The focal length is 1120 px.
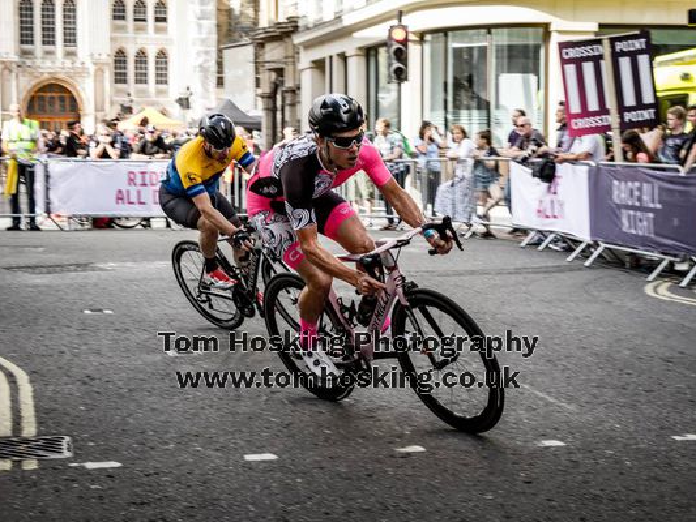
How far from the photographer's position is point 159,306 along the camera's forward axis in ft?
34.7

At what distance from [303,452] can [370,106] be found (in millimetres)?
29512

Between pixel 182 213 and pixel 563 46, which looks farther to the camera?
pixel 563 46

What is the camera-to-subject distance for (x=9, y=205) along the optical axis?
67.5ft

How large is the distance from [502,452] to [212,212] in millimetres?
3877

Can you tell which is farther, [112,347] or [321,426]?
[112,347]

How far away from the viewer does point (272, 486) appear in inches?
196

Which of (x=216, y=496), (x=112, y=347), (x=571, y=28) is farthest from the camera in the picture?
(x=571, y=28)

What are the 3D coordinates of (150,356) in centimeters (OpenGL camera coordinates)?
(-143, -69, -807)

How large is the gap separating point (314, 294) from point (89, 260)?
8795 millimetres

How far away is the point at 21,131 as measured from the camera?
816 inches

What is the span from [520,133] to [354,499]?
1439 centimetres

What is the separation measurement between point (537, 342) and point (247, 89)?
4243cm

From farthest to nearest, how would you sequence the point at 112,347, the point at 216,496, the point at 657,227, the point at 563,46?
the point at 563,46
the point at 657,227
the point at 112,347
the point at 216,496

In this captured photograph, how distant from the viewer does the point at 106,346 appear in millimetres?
8454

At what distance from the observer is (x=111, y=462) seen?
17.5ft

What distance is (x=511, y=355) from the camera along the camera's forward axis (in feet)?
26.8

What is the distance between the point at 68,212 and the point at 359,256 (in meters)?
15.2

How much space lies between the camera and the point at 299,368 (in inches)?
277

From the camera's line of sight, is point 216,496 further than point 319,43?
No

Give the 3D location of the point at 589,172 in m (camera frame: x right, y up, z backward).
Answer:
(3.12, 1.14, -14.43)

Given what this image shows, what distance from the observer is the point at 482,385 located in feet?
18.5

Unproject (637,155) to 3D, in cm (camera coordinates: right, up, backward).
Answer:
(369, 134, -1420)
